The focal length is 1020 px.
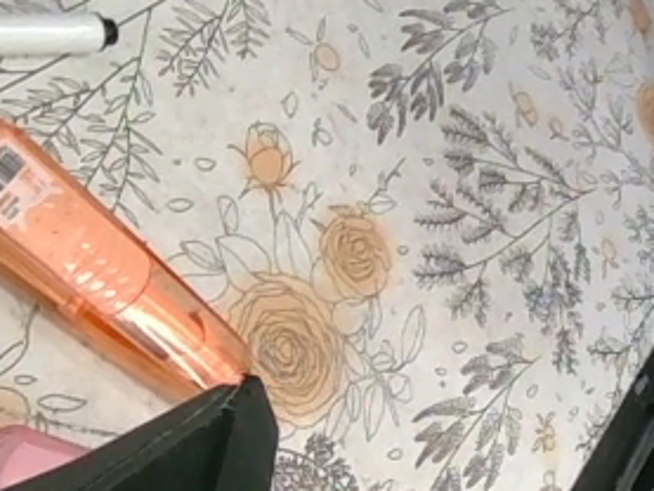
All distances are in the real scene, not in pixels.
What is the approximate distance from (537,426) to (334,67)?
13.8cm

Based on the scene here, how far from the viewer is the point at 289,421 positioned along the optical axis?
0.28m

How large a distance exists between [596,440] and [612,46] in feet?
0.63

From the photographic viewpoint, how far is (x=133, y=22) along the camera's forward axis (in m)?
0.29

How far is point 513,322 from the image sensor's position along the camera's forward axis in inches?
13.93

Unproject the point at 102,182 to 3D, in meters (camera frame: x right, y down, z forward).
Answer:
(-0.052, -0.015, 0.268)

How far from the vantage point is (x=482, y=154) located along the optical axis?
369 millimetres

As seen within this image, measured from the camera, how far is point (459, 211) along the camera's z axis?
0.35 m

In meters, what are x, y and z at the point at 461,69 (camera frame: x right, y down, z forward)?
(0.051, -0.065, 0.376)

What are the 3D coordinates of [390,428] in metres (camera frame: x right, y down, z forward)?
(0.020, 0.054, 0.303)

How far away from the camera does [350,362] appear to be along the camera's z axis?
0.30 m

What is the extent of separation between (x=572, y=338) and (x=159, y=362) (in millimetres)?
177

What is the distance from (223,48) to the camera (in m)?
0.30

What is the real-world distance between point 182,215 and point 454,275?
0.10 meters

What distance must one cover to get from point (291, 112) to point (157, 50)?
0.04m

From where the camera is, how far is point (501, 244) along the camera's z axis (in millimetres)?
362

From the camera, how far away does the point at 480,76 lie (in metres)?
0.38

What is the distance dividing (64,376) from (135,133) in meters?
0.07
